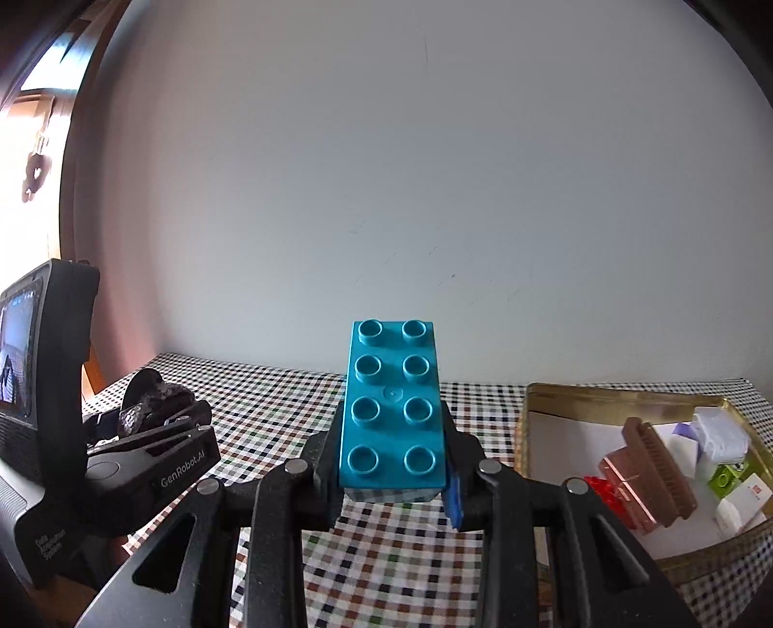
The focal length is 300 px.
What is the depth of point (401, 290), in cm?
41.6
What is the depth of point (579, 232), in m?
0.336
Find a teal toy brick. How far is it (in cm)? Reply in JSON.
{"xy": [393, 448], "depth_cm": 8.9}
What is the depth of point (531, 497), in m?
0.067
